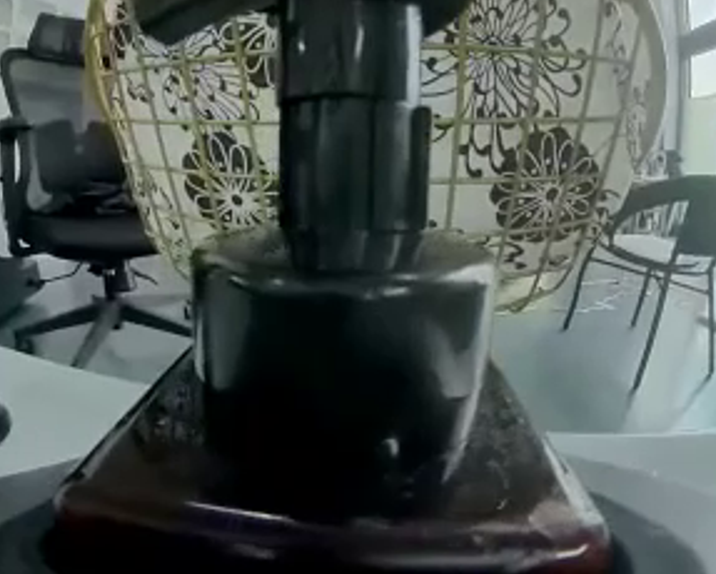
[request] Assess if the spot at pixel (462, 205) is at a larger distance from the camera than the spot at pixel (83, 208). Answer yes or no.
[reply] No.
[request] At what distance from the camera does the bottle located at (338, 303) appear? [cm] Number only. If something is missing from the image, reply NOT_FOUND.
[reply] 7.1
